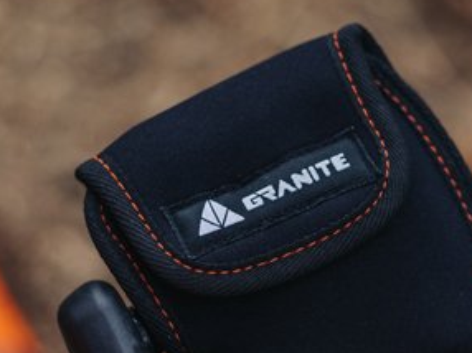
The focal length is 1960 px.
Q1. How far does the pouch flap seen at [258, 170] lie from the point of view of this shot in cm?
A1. 63.1 cm

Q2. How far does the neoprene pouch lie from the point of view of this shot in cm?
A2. 62.1 cm

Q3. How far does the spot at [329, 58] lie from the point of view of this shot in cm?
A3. 64.3 cm

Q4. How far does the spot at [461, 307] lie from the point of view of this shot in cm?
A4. 63.9 cm

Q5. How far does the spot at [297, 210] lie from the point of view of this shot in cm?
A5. 62.5 cm

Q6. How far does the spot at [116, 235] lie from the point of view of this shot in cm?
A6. 63.0 cm

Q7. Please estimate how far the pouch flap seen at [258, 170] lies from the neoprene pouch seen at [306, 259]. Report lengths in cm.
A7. 3.4 cm

